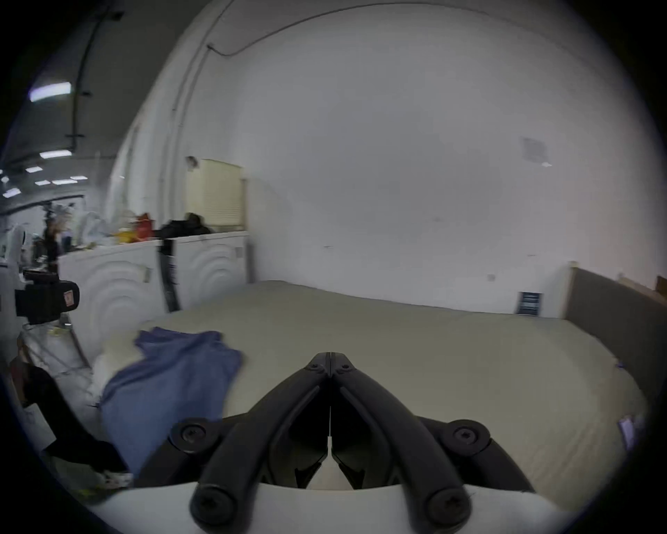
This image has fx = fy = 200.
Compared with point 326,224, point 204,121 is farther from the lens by 250 mm.
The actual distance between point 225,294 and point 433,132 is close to 1494 mm.
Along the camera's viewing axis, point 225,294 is 1003 mm out.
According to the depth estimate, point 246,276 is 1339 mm from the camera.
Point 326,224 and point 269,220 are 451 mm apart.
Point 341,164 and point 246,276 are 994 mm apart.
